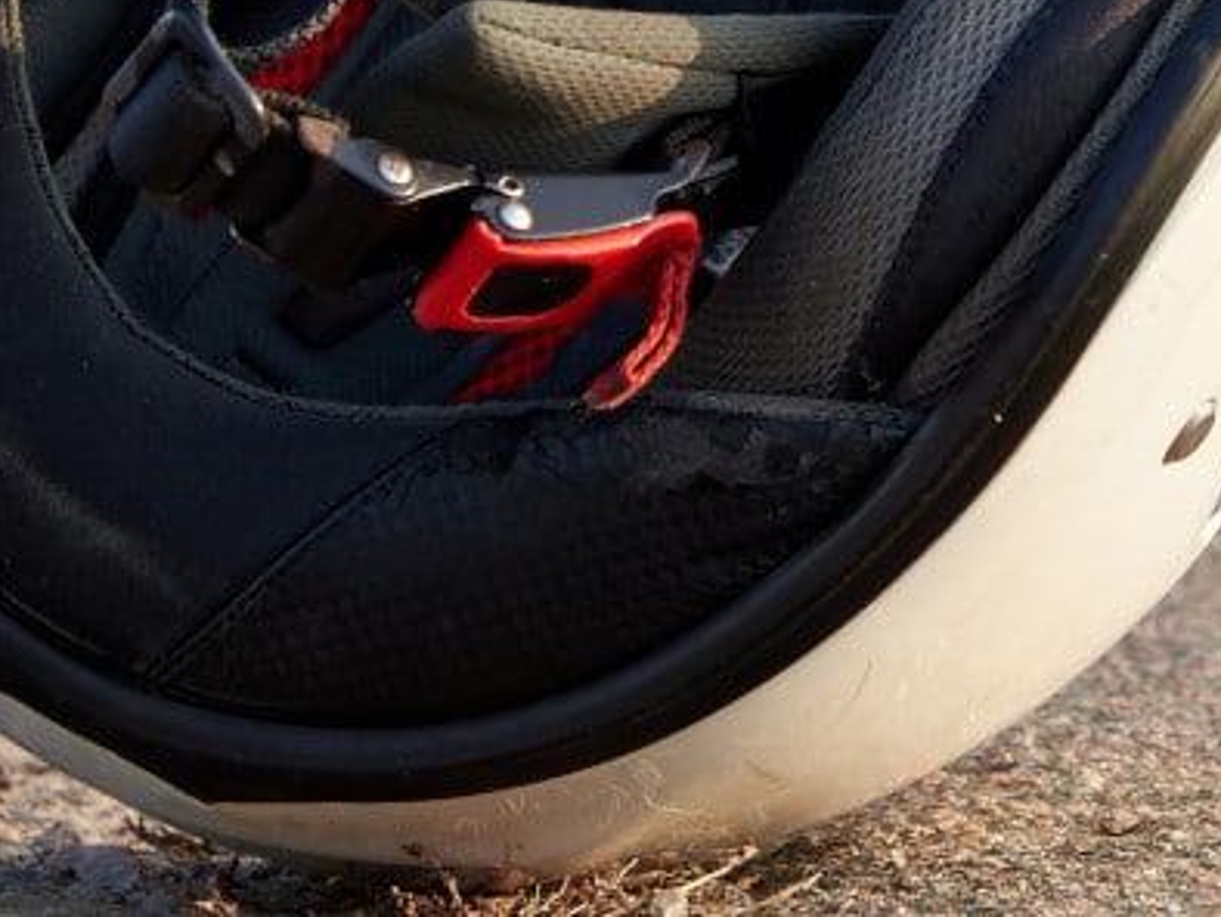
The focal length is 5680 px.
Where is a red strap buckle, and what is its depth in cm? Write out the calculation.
Location: (565, 295)
Edge pixels: (416, 311), (695, 283)
Span in pixels = √((695 - 416)² + (311 - 283)²) = 280 px
Real span ≈ 3.8 cm
Distance = focal length × real span / span in pixels = 5680 × 3.8 / 280 = 77.1 cm
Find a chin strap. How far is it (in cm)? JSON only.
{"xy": [280, 38], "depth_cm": 79.7}
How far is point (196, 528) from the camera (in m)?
0.79
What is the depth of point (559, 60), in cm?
80.8
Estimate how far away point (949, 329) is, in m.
0.76
